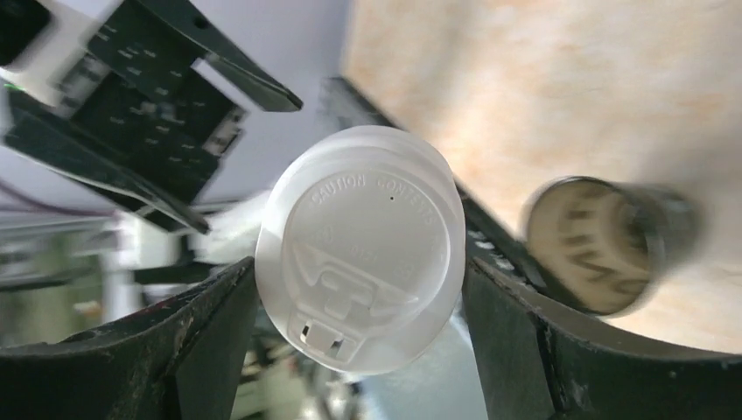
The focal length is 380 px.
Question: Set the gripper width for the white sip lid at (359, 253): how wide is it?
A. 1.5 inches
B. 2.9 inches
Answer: B. 2.9 inches

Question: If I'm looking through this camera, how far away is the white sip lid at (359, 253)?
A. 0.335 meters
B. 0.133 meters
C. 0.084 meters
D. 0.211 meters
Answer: B. 0.133 meters

